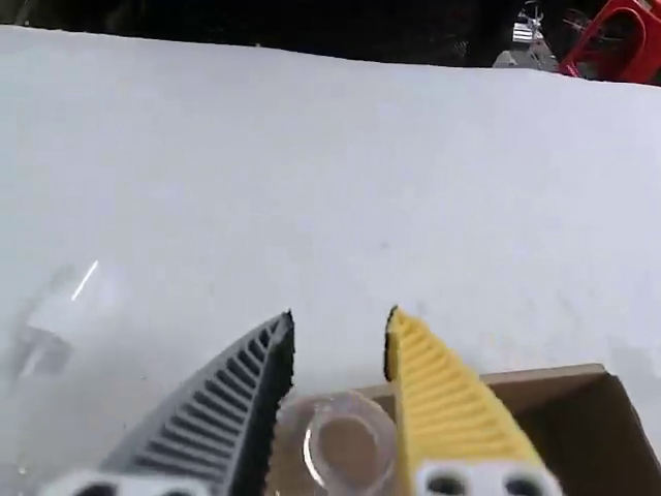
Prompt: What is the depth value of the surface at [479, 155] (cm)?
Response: 32.2 cm

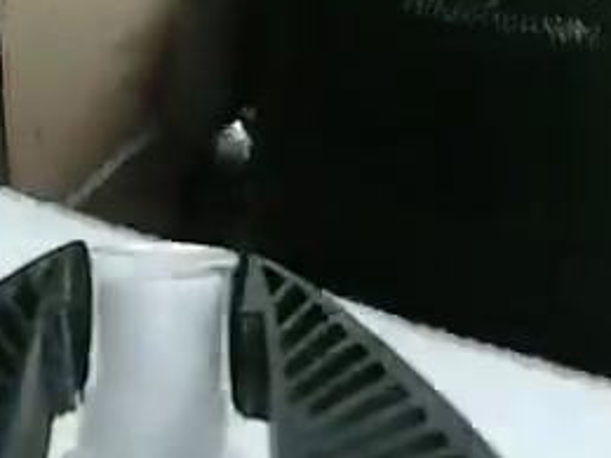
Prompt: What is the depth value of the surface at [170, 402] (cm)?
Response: 13.8 cm

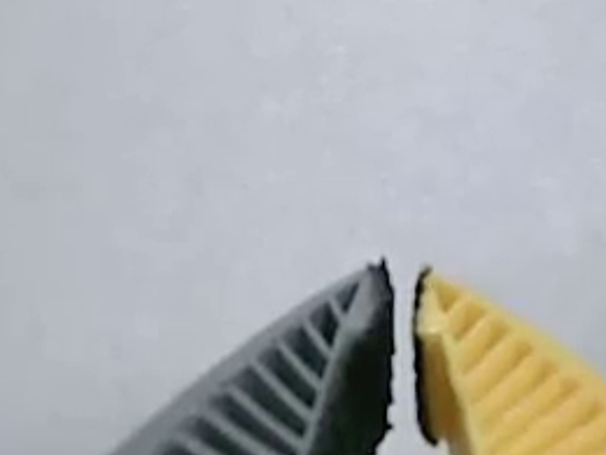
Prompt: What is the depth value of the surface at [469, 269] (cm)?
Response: 27.2 cm

